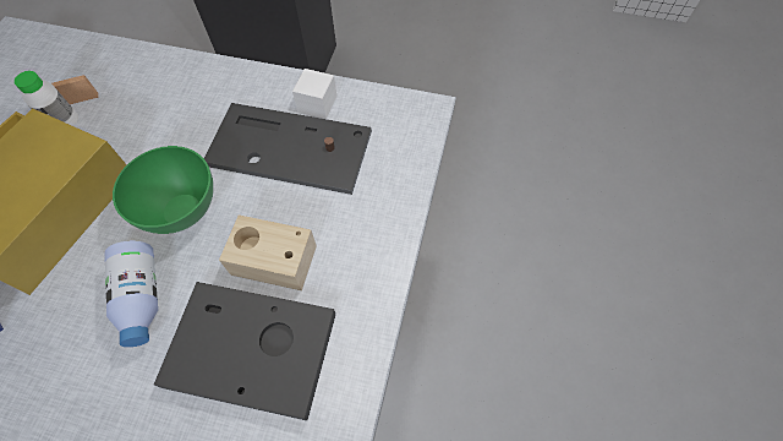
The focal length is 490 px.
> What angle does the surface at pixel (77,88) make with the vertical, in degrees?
0
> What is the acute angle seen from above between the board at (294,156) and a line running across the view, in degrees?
13
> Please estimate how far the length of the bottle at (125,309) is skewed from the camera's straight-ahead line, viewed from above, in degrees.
16
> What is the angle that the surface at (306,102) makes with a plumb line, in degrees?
0
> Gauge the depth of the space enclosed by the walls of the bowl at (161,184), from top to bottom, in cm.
6
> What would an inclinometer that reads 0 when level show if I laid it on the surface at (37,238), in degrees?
90
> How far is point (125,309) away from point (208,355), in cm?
11
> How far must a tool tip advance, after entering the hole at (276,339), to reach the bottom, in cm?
1
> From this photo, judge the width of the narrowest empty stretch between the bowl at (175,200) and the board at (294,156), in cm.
3
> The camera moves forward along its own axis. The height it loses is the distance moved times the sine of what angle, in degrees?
62
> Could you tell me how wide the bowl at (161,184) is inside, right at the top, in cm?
11
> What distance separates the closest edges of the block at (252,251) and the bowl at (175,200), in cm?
4
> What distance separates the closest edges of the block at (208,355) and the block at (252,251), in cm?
2
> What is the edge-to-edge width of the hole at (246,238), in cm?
3
